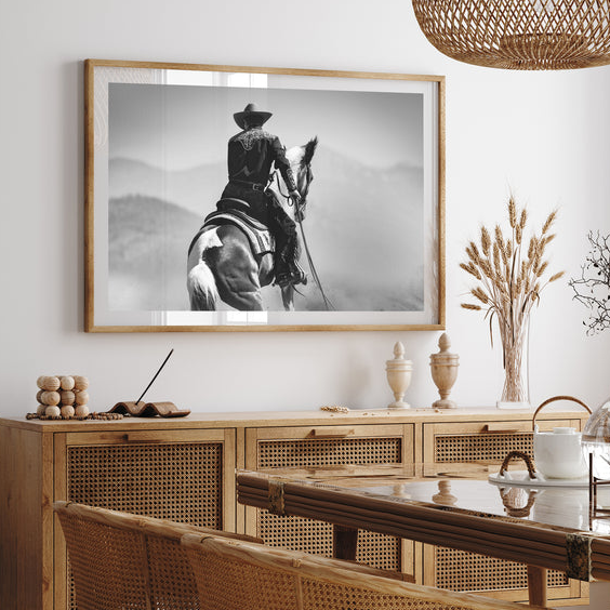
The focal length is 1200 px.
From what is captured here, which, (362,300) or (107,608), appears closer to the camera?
(107,608)

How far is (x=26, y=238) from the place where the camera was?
443 cm

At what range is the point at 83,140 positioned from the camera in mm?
4505

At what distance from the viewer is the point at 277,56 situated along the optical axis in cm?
474

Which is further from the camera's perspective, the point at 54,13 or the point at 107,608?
the point at 54,13

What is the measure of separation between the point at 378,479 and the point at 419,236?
7.04 feet

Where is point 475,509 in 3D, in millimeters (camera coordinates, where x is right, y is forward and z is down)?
(328, 2310, 395)

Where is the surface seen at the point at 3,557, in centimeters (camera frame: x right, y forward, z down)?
(-107, 427, 90)

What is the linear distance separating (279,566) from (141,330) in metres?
2.68

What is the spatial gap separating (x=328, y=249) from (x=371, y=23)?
3.11ft

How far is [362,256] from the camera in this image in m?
4.78

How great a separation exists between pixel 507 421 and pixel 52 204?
6.18 feet

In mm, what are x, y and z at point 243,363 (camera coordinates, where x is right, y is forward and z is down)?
(-238, 4673, 230)

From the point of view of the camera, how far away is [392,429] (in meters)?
4.36

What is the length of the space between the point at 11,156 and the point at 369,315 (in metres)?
1.50

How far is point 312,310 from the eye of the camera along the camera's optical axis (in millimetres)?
4703

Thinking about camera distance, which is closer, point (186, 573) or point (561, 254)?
point (186, 573)

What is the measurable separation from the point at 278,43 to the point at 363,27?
1.23ft

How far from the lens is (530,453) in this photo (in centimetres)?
463

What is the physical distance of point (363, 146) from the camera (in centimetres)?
480

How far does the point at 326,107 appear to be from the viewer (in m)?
4.76
